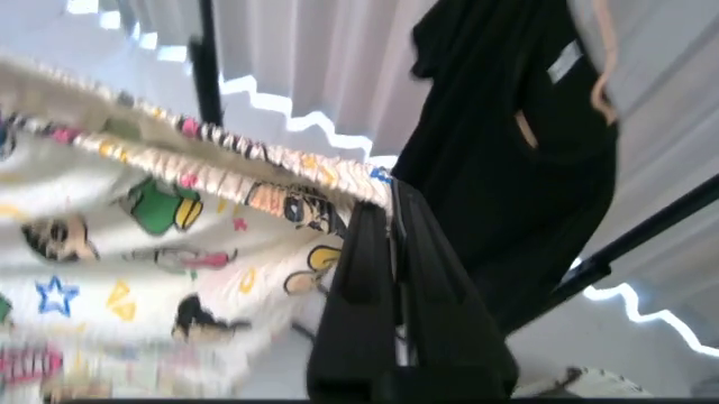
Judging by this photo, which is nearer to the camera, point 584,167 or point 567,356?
point 584,167

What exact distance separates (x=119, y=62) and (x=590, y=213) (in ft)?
5.96

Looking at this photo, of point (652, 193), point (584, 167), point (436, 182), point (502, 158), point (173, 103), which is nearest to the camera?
point (584, 167)

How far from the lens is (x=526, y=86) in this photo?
39.7 centimetres

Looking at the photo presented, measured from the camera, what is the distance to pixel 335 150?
1501 mm

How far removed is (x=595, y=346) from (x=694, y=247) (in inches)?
17.08

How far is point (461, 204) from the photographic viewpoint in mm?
495

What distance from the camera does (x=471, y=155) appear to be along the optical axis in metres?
0.48

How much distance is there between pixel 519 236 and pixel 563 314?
3.605 feet

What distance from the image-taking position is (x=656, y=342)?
49.42 inches

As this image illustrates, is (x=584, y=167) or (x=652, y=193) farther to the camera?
(x=652, y=193)

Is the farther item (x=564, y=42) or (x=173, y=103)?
(x=173, y=103)

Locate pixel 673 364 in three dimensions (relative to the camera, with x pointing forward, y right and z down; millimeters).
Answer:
(1224, 1087, 561)

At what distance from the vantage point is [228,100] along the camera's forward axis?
1545mm

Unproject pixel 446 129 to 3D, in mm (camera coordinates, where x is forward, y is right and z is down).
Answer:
(533, 132, -106)

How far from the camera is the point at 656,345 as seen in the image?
49.23 inches

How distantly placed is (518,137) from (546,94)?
0.168ft

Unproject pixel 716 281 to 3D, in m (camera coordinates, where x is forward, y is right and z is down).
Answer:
(1.098, 1.106, 0.247)

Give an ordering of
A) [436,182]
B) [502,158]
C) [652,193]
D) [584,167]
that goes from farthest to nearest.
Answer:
[652,193] → [436,182] → [502,158] → [584,167]

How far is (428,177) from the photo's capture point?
58.0 centimetres

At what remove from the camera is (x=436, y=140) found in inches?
22.12

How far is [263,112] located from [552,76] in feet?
4.42

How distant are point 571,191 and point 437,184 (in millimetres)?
232
